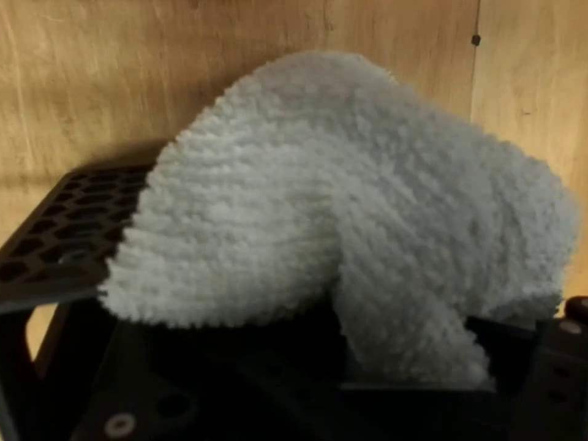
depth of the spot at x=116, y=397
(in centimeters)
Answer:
8.3
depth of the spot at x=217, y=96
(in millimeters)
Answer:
225
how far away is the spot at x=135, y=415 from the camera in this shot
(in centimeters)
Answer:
7.9
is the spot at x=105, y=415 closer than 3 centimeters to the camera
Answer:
No.
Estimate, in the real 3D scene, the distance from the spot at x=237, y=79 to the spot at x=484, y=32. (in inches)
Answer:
5.5
